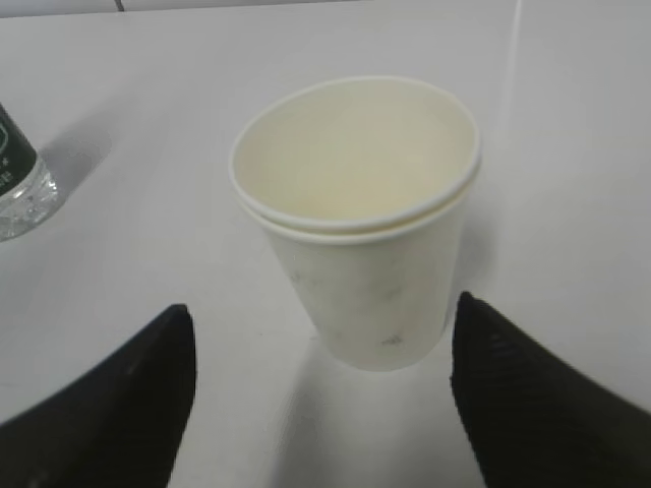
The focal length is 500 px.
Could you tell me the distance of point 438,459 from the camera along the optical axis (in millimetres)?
160

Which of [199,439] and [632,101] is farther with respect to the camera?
[632,101]

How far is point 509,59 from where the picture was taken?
0.33 metres

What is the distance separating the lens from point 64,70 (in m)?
0.45

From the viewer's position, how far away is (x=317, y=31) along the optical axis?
416 millimetres

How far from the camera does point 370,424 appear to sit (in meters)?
0.17

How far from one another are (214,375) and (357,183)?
0.09 m

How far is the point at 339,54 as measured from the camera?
378 mm

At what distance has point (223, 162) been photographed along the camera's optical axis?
303mm

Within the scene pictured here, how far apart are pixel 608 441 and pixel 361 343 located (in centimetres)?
10.8

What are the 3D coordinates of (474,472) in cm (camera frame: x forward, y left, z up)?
(15.6, -4.5, -7.6)

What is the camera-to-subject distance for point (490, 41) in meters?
0.35

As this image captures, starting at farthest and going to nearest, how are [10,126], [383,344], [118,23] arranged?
[118,23]
[10,126]
[383,344]

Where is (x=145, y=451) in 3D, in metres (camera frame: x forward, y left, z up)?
(0.086, 0.031, -0.039)

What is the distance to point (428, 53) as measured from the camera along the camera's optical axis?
356mm

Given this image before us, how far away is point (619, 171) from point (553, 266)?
0.232 ft

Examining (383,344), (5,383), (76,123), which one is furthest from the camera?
(76,123)

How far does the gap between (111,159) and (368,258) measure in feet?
0.83

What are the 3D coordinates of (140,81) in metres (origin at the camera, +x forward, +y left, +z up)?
(0.405, 0.150, 0.116)

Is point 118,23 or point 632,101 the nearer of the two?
point 632,101

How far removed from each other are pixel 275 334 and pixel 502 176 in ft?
0.45

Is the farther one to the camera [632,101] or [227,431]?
[632,101]

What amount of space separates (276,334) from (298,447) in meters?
0.05
